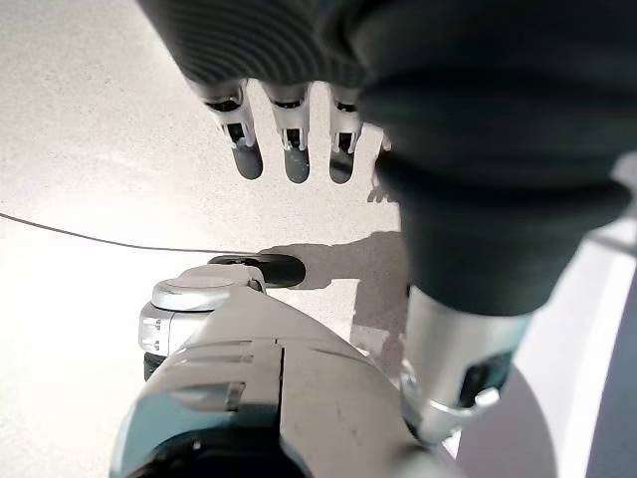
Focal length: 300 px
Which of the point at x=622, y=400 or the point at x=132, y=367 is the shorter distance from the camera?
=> The point at x=622, y=400
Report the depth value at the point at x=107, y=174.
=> Approx. 576 millimetres
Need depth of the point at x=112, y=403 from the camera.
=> Approx. 573 millimetres
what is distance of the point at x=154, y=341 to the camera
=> Approx. 290 millimetres
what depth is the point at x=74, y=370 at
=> Approx. 565 millimetres
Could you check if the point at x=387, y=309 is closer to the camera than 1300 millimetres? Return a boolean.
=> True
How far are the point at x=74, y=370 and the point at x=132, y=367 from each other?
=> Approx. 101 millimetres
